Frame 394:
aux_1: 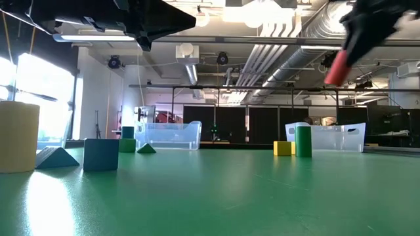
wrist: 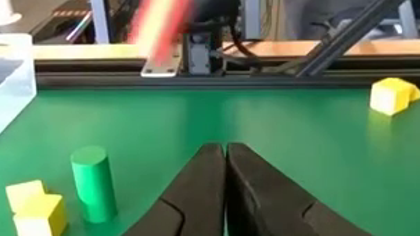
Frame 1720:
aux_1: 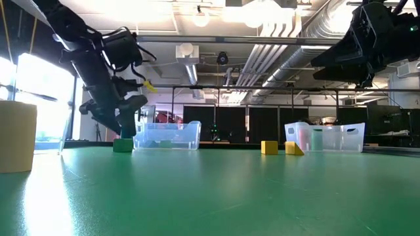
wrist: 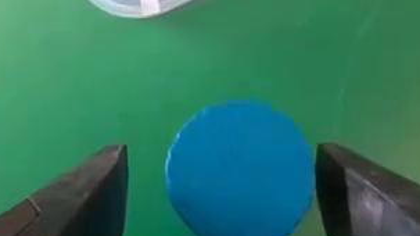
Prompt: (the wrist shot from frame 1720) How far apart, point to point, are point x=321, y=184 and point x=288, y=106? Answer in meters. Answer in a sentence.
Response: Measured in 3D, the distance from point x=321, y=184 to point x=288, y=106 is 0.052m.

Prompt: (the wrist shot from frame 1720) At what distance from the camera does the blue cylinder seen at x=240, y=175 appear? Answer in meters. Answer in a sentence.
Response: The blue cylinder seen at x=240, y=175 is at a depth of 0.098m.

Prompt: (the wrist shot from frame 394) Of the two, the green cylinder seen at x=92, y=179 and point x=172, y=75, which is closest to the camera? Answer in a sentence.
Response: Looking at the green cylinder seen at x=92, y=179 and point x=172, y=75, what sits nearer the lens is the green cylinder seen at x=92, y=179.

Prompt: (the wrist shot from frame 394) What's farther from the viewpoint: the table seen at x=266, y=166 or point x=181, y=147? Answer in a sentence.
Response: Comparing how far the table seen at x=266, y=166 and point x=181, y=147 are from the camera, the farther is point x=181, y=147.

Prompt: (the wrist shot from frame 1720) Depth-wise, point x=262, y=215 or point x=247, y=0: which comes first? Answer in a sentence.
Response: Weighing point x=262, y=215 against point x=247, y=0 for camera distance, the nearer is point x=262, y=215.

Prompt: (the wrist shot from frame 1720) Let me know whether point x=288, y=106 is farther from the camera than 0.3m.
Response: no

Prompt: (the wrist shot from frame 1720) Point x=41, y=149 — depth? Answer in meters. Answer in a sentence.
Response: The z-distance from the camera to point x=41, y=149 is 0.149m.

